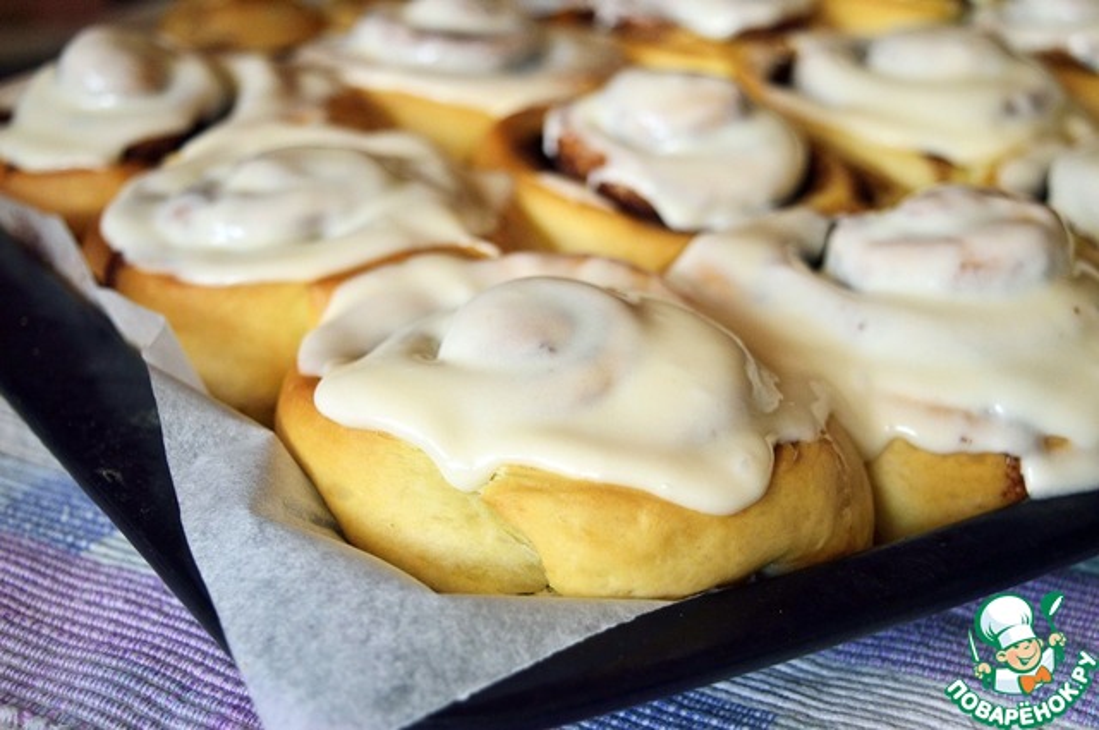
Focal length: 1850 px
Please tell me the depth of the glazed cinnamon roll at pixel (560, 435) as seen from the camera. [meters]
0.259
